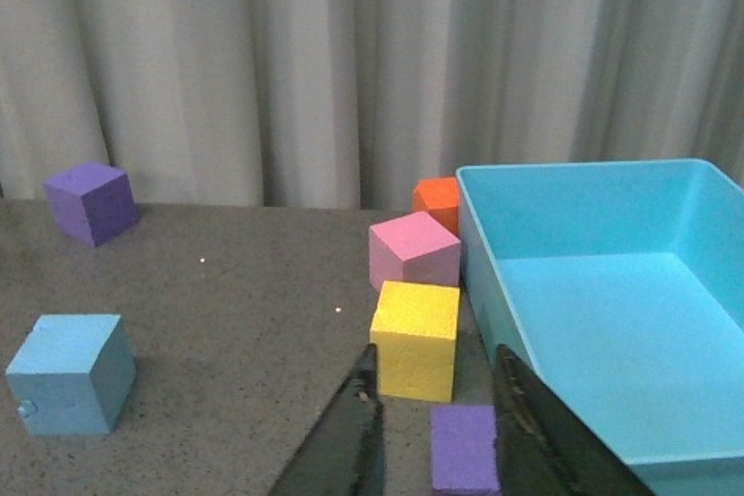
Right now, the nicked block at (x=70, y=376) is 37 centimetres from the gripper tips.
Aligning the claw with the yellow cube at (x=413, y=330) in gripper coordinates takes 2 centimetres right and 21 centimetres down.
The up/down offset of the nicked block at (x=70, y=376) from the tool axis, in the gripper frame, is 22 centimetres down.
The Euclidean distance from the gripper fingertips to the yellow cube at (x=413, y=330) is 33 centimetres.
